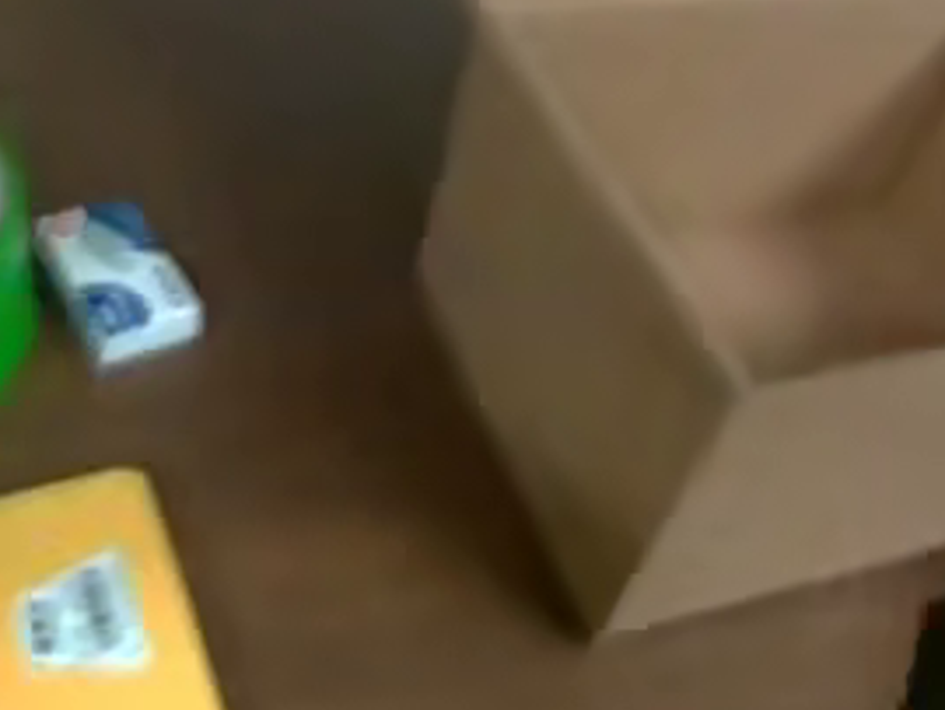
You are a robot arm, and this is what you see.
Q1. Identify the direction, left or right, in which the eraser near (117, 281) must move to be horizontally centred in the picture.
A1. Right

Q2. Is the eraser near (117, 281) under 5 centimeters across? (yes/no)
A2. Yes

